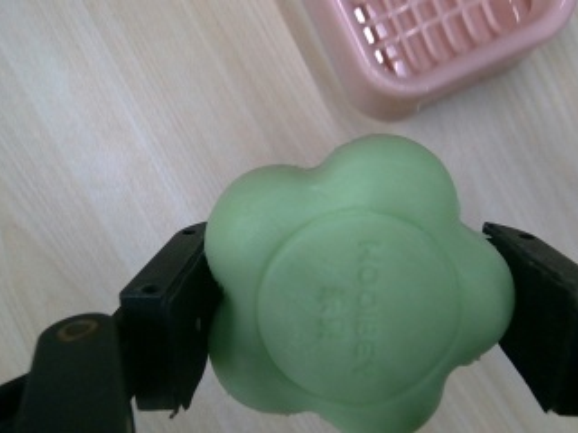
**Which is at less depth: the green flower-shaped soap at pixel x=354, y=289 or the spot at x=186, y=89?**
green flower-shaped soap at pixel x=354, y=289

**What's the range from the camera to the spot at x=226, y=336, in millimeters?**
72

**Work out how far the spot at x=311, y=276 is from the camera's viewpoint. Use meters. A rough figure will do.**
0.06

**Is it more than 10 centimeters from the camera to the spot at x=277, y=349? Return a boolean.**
False

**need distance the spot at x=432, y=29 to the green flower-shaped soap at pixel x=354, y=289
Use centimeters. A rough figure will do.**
13

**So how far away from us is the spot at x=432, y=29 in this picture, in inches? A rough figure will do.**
6

